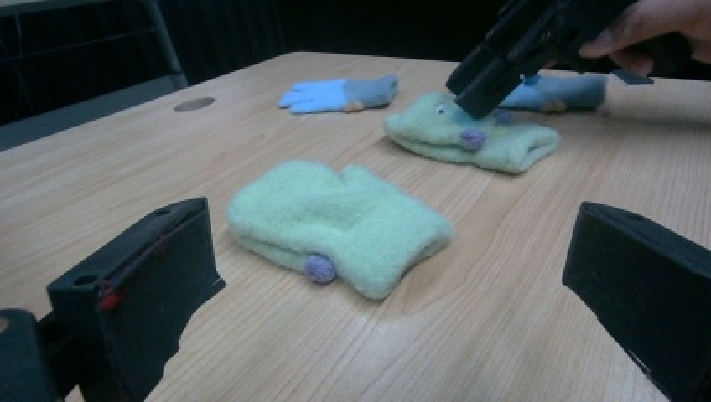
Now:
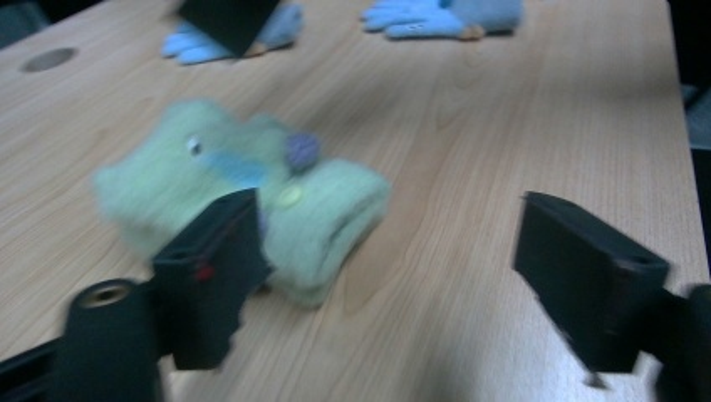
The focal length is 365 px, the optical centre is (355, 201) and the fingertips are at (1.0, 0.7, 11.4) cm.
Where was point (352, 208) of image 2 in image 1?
[418, 236]
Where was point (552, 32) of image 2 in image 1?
[637, 110]
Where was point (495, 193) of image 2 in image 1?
[564, 236]
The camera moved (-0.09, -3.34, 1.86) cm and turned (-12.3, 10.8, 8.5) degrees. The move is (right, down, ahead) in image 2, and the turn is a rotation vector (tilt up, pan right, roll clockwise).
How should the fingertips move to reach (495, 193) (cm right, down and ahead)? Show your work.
Same point in image 1: (564, 236)
Lens distortion: small
Corrected for the turn = (564, 236) rotated by (12.3, -10.8, -8.5) degrees = (479, 133)
Shift in y = 133 − 193 = -60 px
Pixels from centre = 133 − 201 = -68 px
Depth = (focal length × move down − pixels from centre × move ahead) ÷ shift = (365 × (-3.34) − (-68) × 1.86) ÷ (-60) = (-1219.1 − (-126.48)) ÷ (-60) = -1092.62 ÷ (-60) = 18.2 cm
Right of the camera = (x − centre x) × depth ÷ focal length = (495 − 355) × 18.2 ÷ 365 = 7.0 cm
Down from the camera = (y − centre y) × depth ÷ focal length = (193 − 201) × 18.2 ÷ 365 = -0.4 cm
From the fingertips = (right, down, depth) − fingertips = (7.0, -0.4, 18.2) − (1.0, 0.7, 11.4) = (6.0, -1.1, 6.8) cm
Between the fingers? no
